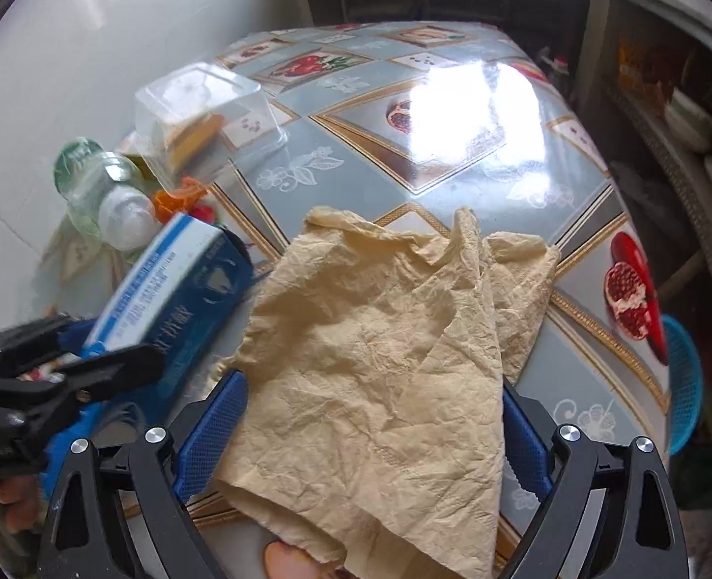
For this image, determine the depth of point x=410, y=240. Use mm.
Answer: 128 millimetres.
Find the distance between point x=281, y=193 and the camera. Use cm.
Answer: 17.4 centimetres.
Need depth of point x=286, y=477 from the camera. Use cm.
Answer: 9.0 centimetres.
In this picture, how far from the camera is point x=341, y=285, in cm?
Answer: 12.2 centimetres.
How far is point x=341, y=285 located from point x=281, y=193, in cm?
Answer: 8.6 centimetres.
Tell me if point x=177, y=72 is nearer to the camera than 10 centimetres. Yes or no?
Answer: No.
